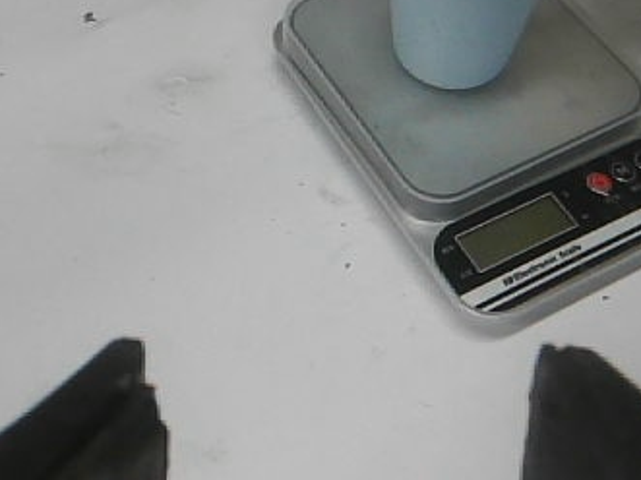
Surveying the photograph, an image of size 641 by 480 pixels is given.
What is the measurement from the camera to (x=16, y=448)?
0.298 ft

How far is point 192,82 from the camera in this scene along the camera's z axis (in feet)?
1.620

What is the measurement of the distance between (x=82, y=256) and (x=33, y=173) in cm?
5.5

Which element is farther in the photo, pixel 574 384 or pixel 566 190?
pixel 566 190

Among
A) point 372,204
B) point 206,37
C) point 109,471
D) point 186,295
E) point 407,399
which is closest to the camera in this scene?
point 109,471

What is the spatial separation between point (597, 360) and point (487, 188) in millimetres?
313

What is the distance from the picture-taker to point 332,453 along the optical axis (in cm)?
38.5

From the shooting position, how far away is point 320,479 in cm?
37.9

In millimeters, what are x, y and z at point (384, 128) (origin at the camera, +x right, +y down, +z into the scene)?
(29, -51, 431)

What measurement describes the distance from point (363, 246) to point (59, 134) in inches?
6.38

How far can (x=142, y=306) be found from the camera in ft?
1.380

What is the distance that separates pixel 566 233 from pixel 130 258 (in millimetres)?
196

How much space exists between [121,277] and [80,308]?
22 millimetres

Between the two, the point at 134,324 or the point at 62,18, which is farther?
the point at 62,18

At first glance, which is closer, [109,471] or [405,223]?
[109,471]

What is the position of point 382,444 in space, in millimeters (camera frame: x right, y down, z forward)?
(25, 82, 387)

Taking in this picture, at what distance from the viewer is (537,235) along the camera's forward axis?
1.372 feet

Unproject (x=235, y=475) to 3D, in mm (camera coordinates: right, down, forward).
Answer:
(-33, 92, 379)

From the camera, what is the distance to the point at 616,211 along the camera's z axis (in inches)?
16.80

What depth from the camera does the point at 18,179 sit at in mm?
457

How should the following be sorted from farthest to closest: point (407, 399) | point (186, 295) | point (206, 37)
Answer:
point (206, 37)
point (186, 295)
point (407, 399)

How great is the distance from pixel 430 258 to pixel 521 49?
0.406 ft

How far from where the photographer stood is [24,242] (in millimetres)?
438
